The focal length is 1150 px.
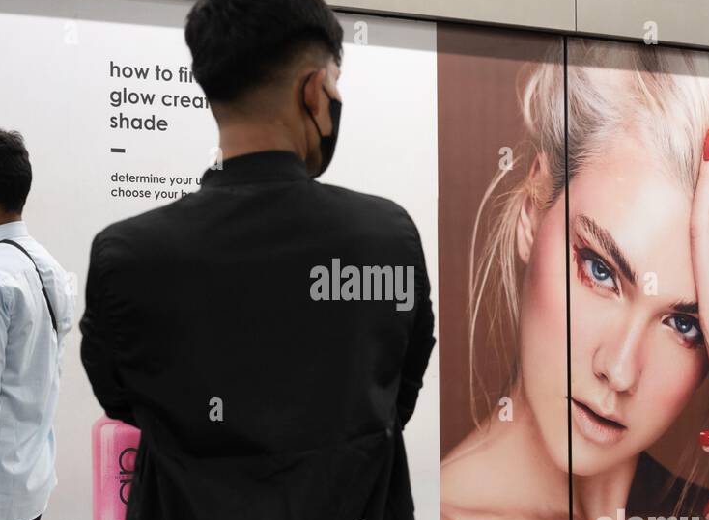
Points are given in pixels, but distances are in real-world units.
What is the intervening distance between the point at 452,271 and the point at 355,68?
36.0 inches

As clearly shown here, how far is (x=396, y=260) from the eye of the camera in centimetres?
141

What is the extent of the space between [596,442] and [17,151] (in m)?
2.83

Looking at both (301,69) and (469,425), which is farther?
(469,425)

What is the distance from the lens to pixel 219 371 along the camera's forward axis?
1.35m

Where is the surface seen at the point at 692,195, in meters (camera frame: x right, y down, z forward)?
(1.55, -0.30, 5.29)

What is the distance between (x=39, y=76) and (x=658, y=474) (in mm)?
3144

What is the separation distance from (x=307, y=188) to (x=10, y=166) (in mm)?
2160

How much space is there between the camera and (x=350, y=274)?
1388mm

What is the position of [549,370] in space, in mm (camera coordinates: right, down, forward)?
(836, 477, 4900)

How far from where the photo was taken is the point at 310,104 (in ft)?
4.93

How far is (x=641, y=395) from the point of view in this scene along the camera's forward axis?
5.10m

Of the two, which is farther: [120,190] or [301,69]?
[120,190]

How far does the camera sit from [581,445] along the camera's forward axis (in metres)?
4.96

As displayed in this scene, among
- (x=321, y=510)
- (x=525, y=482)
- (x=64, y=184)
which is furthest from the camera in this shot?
(x=525, y=482)

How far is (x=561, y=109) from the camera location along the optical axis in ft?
16.5

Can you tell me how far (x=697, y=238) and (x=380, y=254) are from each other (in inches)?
164

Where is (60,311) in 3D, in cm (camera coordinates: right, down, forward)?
(-84, 15, 326)

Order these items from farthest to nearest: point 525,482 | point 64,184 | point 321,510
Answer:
point 525,482
point 64,184
point 321,510

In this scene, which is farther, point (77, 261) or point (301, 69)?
point (77, 261)

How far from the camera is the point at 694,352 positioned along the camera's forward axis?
5.22 meters

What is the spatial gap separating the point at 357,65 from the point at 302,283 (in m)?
3.36

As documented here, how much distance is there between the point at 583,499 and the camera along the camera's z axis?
4.96 m
